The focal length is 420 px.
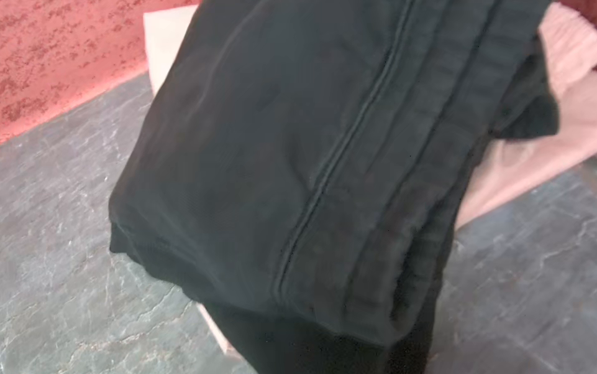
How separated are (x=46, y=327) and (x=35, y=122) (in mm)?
282

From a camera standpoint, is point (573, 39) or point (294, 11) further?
point (573, 39)

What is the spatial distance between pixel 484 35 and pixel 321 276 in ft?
0.33

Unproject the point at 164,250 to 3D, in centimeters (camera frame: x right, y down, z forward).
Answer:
(-7.0, 3.1, 21.1)

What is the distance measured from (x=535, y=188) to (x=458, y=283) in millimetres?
69

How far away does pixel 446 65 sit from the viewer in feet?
0.53

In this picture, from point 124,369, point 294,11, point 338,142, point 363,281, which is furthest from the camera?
point 124,369

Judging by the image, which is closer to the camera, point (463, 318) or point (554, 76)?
point (463, 318)

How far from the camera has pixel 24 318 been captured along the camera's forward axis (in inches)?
11.01

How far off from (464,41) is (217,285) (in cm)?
13.5

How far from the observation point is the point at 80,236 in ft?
1.04

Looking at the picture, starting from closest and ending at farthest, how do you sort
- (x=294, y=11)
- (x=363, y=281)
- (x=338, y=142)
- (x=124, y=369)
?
1. (x=363, y=281)
2. (x=338, y=142)
3. (x=294, y=11)
4. (x=124, y=369)

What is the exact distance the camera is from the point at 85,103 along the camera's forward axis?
1.463 ft

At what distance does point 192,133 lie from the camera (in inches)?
8.09

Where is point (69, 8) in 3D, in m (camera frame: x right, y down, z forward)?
(-0.238, -0.171, 0.422)

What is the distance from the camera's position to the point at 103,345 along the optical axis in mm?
247

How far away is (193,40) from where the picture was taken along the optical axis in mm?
272

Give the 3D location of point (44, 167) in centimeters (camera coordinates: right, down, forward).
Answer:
(-25.0, -1.7, 39.3)

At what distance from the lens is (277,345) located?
178 millimetres

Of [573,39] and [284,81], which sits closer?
[284,81]

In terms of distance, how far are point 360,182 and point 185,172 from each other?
0.280 ft

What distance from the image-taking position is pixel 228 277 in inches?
6.91

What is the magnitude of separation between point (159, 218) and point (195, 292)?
3.9cm
